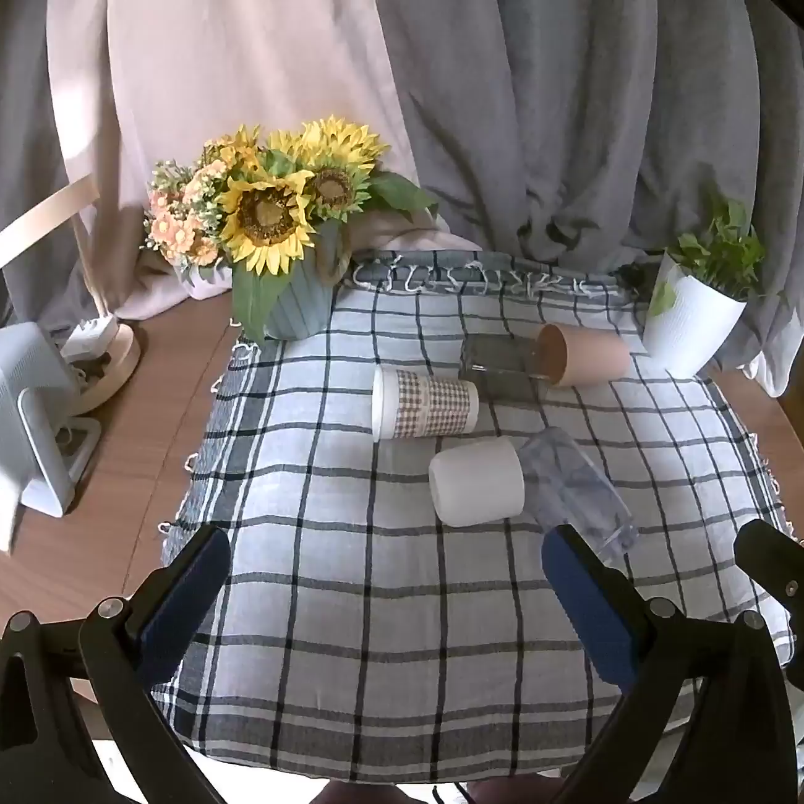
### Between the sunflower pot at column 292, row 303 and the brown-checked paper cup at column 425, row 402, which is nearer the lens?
the brown-checked paper cup

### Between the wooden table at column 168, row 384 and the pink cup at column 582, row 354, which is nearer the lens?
the pink cup

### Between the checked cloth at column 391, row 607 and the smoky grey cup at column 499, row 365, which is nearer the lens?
the checked cloth

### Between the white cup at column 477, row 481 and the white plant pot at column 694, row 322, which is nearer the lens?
the white cup

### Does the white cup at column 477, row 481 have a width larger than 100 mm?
nope

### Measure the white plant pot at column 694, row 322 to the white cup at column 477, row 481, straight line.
38.2 cm

